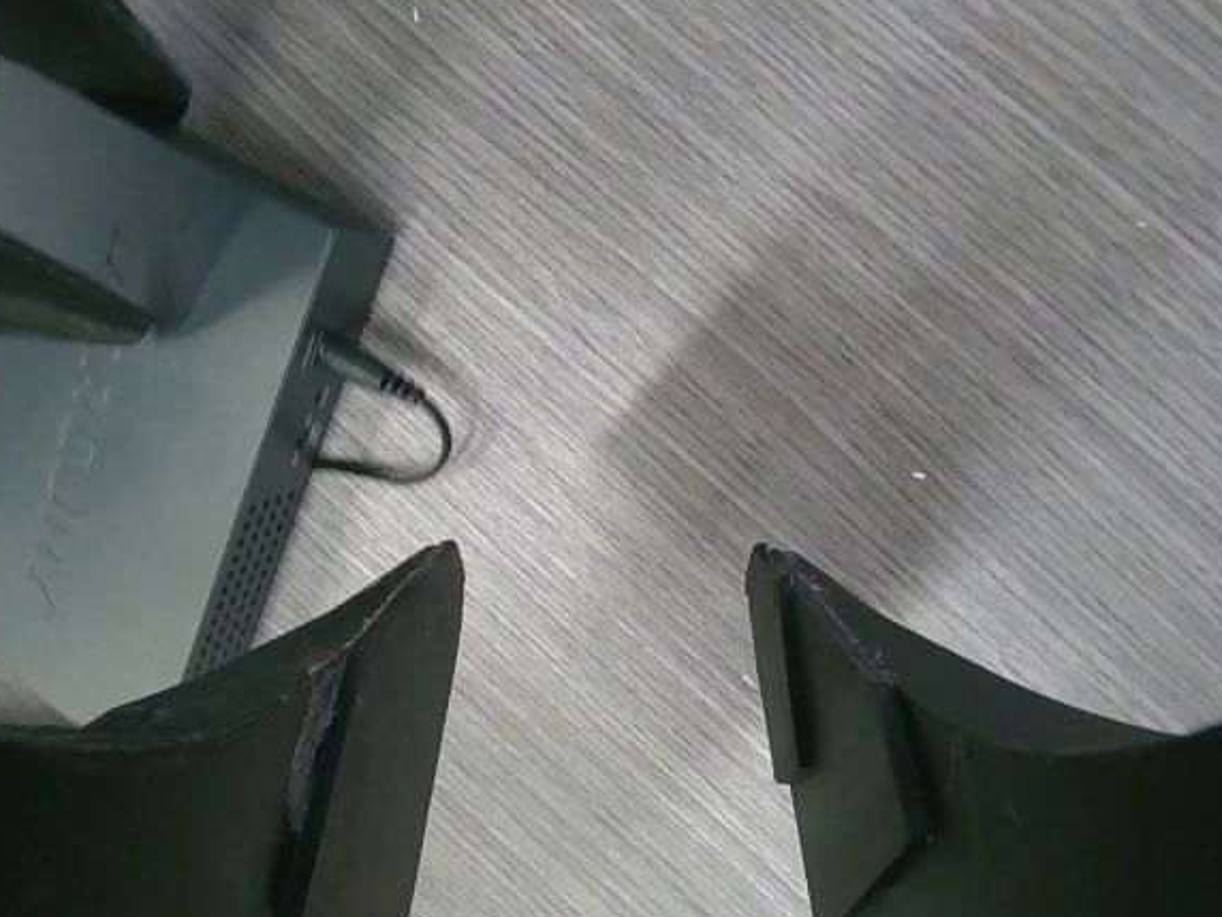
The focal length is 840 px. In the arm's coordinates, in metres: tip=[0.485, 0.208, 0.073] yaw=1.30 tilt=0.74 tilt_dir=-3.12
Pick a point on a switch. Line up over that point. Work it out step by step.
Switch: pixel (110, 445)
Where the gripper would land: (666, 506)
Error right in the picture ≈ -0.138 m
Error up in the picture ≈ 0.011 m
Picture right, in the arm's axes = (cos(yaw), sin(yaw)) = (cos(1.30), sin(1.30)) = (0.267, 0.964)
Picture up, in the arm's axes = (-sin(yaw), cos(yaw)) = (-0.964, 0.267)
Move = error right · picture right + error up · picture up = -0.138 · (0.267, 0.964) + 0.011 · (-0.964, 0.267) = (-0.047, -0.130) m
Goal = tip + move = (0.485, 0.208) + (-0.047, -0.130) = (0.438, 0.078) m
Distance to move = √((-0.047)² + (-0.130)²) = 0.138 m
Lined up already (within 0.02 m)? 0.138 ≥ 0.02, so no
